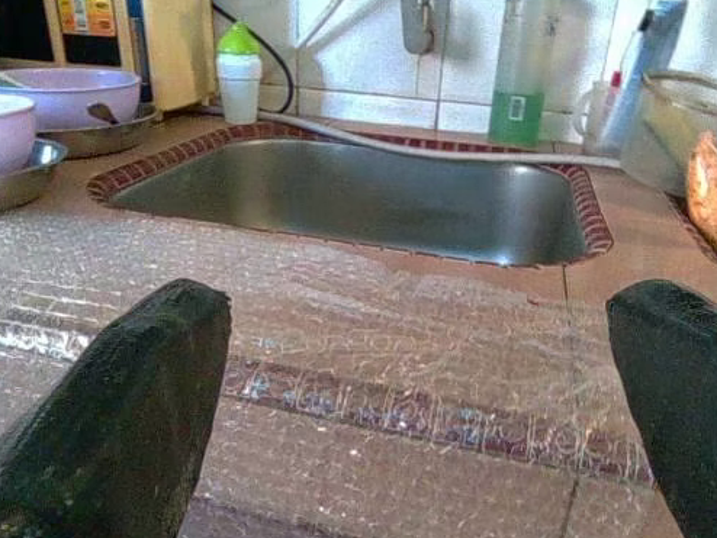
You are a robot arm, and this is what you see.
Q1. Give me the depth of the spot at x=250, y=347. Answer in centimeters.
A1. 27.3 centimeters.

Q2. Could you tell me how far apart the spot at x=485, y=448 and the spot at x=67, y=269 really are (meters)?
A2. 0.252 meters.

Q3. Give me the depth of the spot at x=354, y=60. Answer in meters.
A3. 0.746 meters.

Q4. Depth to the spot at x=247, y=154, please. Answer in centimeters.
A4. 69.8 centimeters.

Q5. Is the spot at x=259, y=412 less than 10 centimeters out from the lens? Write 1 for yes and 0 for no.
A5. 0

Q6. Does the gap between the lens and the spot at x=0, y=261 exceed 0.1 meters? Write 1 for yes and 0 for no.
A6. 1

